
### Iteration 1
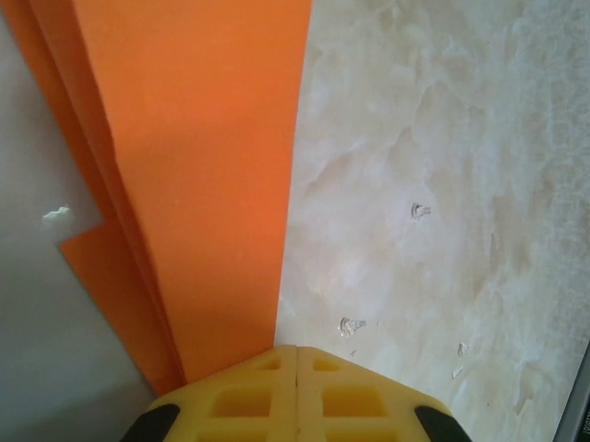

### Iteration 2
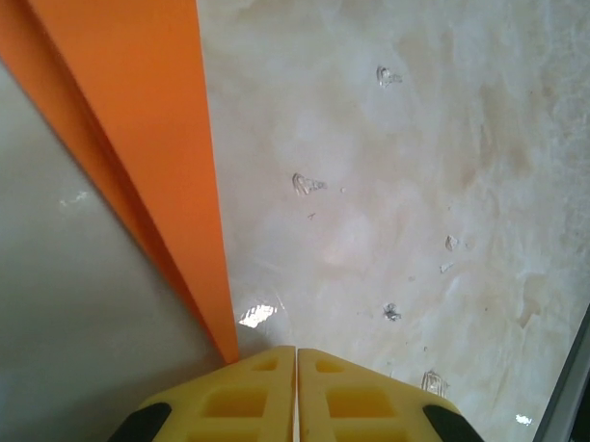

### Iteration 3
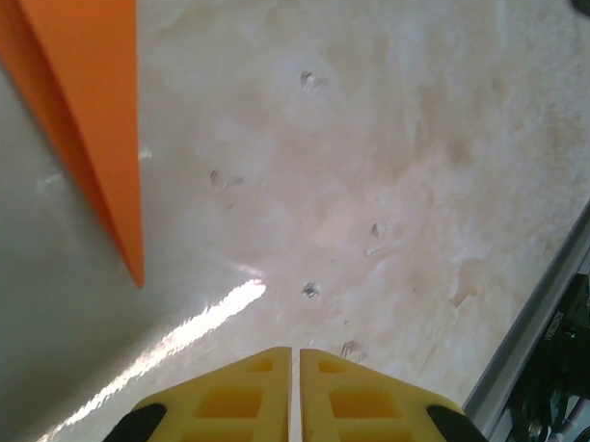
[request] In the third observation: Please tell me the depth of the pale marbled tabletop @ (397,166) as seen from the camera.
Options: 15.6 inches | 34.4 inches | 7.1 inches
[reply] 7.1 inches
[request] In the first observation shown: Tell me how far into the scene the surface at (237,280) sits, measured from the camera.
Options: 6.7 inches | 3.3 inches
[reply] 3.3 inches
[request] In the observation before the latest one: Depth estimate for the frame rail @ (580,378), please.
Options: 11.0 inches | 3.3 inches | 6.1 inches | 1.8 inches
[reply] 11.0 inches
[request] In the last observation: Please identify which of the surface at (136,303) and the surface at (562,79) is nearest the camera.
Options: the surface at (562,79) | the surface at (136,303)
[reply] the surface at (136,303)
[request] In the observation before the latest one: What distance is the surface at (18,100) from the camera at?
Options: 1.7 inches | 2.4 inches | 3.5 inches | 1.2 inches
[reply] 2.4 inches
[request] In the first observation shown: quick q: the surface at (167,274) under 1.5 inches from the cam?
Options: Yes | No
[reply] No
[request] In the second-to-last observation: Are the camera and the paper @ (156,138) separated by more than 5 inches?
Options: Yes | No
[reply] No
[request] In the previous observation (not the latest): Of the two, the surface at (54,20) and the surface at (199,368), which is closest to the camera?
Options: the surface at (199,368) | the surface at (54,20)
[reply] the surface at (54,20)
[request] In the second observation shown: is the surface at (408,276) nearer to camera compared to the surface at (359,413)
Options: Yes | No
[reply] No
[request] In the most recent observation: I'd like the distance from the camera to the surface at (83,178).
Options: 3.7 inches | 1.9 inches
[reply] 3.7 inches
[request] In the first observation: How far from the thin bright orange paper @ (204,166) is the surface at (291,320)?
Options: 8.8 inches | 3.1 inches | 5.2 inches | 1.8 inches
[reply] 1.8 inches
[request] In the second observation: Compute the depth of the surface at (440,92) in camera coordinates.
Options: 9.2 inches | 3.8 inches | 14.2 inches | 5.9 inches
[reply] 5.9 inches
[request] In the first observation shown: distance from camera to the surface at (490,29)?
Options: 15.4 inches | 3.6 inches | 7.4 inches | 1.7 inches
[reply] 7.4 inches
